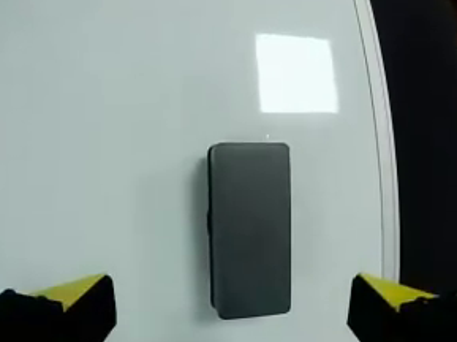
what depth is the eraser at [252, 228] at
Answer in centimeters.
Depth: 19.0 centimeters.
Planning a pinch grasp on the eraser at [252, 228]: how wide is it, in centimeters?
Around 4.8 centimeters across.
